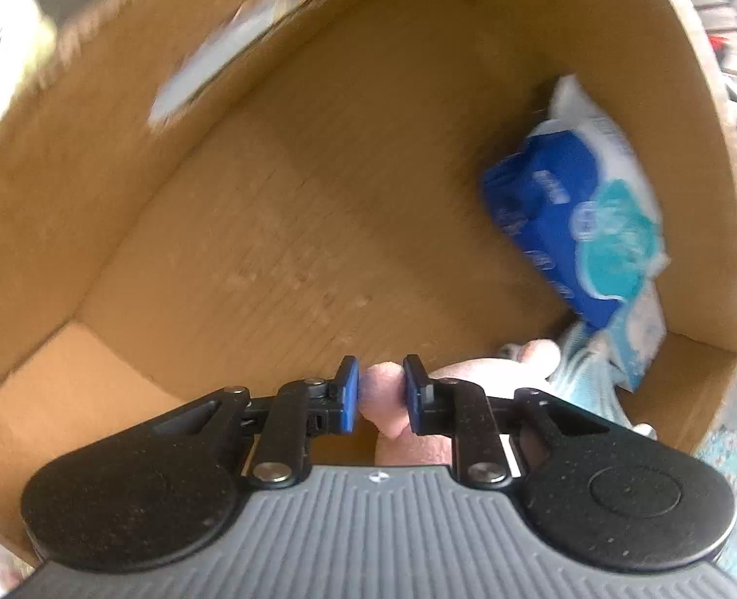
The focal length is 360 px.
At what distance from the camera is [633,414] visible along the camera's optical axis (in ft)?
0.870

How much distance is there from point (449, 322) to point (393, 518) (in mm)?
178

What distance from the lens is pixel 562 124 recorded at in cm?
15.2

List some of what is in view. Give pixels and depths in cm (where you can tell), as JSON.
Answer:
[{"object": "blue wipes pack", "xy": [570, 235]}, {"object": "cardboard box", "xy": [285, 187]}, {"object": "folded teal cloths", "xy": [588, 377]}, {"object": "pink plush toy", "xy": [384, 401], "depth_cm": 12.9}]

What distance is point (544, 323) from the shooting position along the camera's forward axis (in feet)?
0.771

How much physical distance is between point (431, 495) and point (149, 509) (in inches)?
1.89

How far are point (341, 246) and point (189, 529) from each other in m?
0.164

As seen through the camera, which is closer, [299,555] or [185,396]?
[299,555]

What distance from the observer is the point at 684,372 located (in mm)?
241

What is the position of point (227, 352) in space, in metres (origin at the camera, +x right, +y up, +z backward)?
(-0.080, -0.030, -0.196)

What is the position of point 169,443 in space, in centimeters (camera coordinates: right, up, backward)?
(-4.0, -2.9, -6.1)

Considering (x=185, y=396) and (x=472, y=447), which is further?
(x=185, y=396)

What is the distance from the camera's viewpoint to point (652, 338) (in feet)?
0.849

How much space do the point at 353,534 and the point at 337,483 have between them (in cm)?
1.2

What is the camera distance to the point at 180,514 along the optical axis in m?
0.046

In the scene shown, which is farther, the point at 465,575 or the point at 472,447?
the point at 472,447

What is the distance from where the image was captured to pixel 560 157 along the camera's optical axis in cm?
15.3

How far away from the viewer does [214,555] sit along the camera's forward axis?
4.2cm
